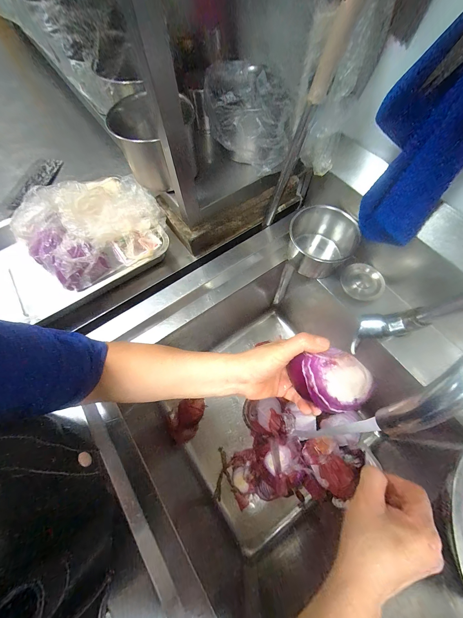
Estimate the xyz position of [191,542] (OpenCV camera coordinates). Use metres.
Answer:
(-0.088, 0.518, 0.534)

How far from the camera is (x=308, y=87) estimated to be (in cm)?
37.6

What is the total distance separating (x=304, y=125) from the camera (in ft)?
1.27

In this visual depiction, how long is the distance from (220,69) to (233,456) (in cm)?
83.4

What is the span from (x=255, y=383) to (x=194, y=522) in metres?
0.50

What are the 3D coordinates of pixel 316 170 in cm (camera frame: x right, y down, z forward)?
(16.0, -26.1, 45.3)

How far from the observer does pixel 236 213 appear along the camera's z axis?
50.4 cm

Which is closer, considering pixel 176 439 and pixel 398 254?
pixel 398 254

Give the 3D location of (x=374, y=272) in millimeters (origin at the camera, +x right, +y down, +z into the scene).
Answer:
(277, -70, 465)

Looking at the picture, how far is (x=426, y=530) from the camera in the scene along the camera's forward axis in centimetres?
21.1

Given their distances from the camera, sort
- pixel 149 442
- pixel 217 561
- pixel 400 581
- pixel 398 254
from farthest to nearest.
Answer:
pixel 149 442
pixel 217 561
pixel 398 254
pixel 400 581

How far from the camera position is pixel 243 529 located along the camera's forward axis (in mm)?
544

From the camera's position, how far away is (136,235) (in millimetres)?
470

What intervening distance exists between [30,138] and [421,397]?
1.11 meters

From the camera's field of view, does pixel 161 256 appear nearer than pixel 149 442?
Yes

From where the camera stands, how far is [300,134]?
399mm

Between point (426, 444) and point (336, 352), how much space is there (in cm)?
41.8

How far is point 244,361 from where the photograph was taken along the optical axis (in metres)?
0.28

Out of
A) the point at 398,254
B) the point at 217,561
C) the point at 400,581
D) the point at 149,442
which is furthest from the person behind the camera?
the point at 149,442

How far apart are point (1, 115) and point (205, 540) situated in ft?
4.15

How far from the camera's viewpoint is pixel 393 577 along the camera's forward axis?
20.4 cm

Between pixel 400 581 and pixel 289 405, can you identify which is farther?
pixel 289 405

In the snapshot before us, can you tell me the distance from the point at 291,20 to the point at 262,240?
371 millimetres
